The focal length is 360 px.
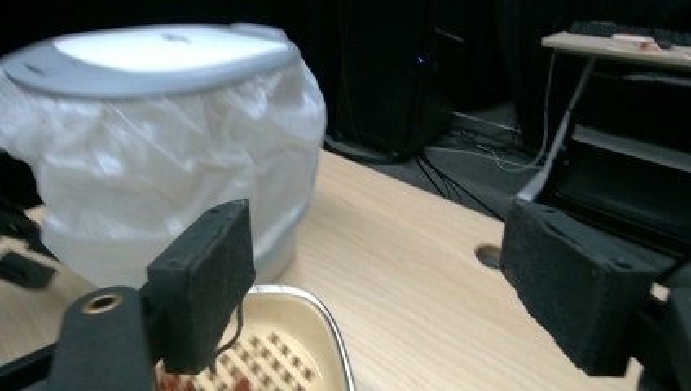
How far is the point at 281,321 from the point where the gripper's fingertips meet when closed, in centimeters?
15.7

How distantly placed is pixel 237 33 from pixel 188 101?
0.532 feet

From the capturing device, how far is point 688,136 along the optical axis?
83.8cm

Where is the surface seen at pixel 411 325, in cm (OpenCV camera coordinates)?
(6.9, 13.6, 36.9)

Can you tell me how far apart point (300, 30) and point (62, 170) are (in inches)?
60.78

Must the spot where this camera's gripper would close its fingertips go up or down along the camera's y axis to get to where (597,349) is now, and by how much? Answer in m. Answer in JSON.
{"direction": "down", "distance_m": 0.022}

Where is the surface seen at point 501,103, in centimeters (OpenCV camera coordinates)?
(98.9, -58.1, 223.5)

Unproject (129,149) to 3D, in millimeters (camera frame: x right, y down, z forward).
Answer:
(-137, -29, 224)

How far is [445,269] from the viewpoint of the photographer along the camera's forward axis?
1.441ft

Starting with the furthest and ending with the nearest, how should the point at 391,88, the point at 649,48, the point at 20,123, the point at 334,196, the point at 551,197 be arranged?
the point at 391,88 > the point at 649,48 > the point at 551,197 > the point at 334,196 > the point at 20,123

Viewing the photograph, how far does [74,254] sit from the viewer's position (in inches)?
10.41

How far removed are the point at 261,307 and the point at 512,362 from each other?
254 millimetres

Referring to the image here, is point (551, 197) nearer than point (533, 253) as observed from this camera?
No

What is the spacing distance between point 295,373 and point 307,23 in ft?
5.564

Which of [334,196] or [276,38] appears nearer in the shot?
[276,38]

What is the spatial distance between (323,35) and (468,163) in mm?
1063

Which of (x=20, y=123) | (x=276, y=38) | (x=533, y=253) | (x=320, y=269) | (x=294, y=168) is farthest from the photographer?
(x=320, y=269)

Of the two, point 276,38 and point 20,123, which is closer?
point 20,123

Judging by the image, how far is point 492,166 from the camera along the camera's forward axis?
6.562ft

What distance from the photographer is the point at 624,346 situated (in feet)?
0.215

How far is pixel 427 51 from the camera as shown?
1.672 meters

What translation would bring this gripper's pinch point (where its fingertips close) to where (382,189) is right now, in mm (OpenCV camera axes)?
(53, -15, 475)

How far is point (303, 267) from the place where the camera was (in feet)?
1.415

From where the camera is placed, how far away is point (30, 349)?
1.073ft

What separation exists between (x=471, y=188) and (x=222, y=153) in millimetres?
1712

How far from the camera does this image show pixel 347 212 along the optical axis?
528 millimetres

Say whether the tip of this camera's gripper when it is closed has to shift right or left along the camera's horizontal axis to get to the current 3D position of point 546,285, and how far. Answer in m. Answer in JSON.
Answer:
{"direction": "right", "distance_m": 0.035}
